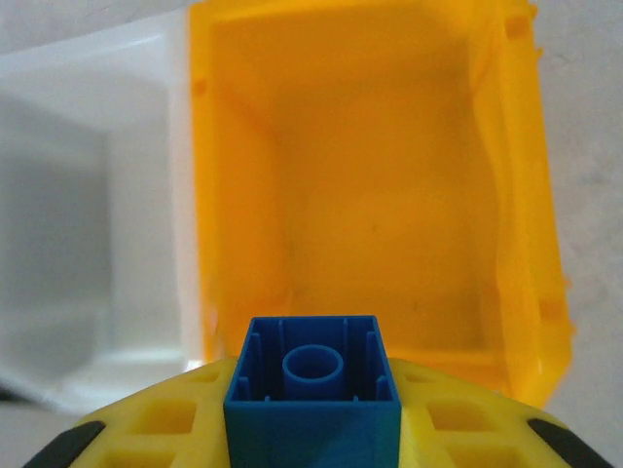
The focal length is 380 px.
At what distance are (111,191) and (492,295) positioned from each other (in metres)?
0.231

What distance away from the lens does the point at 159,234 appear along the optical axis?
238 millimetres

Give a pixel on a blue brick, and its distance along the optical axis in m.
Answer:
[311, 388], 0.073 m

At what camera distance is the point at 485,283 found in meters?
0.181

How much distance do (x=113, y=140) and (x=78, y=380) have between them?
0.483 ft

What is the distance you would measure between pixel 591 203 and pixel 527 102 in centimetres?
9.2

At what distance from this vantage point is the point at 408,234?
0.197 metres

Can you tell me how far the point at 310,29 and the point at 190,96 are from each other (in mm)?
55

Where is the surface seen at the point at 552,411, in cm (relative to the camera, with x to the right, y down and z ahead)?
(11.7, 8.4, 18.1)

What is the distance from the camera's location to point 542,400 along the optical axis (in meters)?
0.128

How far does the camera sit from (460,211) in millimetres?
191

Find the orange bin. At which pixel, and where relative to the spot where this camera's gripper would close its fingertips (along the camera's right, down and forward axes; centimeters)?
[521,195], offset (6.6, -4.8, 2.7)

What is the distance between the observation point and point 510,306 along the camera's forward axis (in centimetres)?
13.8

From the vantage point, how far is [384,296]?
0.199 m

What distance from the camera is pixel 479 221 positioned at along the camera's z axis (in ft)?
0.597

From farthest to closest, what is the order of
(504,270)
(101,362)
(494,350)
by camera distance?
1. (101,362)
2. (494,350)
3. (504,270)

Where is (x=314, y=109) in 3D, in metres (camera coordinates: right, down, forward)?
(0.004, -0.069, 0.210)

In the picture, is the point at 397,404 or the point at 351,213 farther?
the point at 351,213
